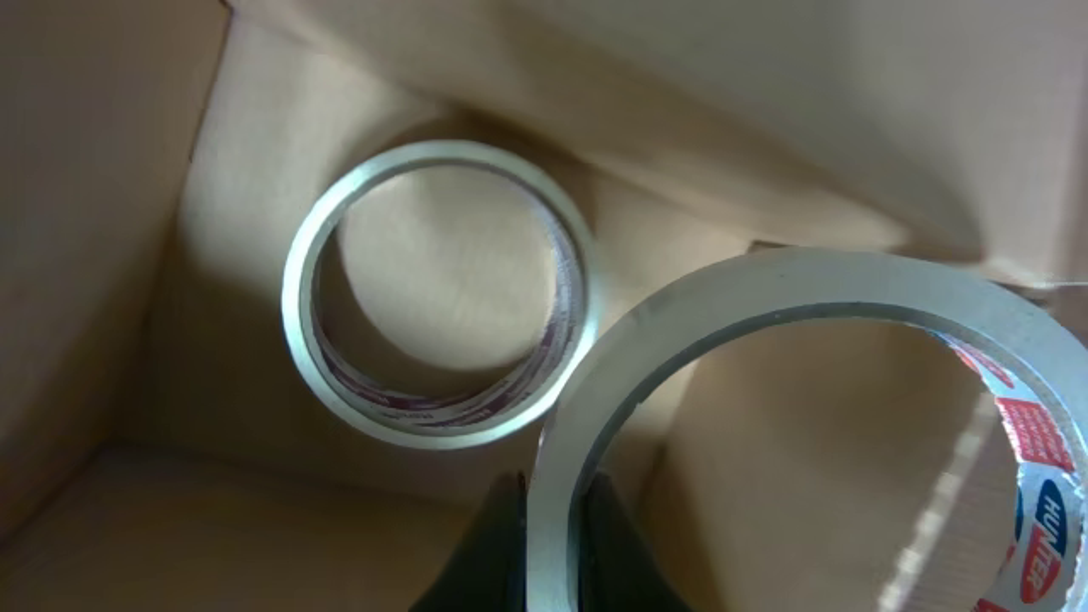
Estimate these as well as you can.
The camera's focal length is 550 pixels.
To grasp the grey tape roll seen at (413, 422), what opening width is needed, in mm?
91 mm
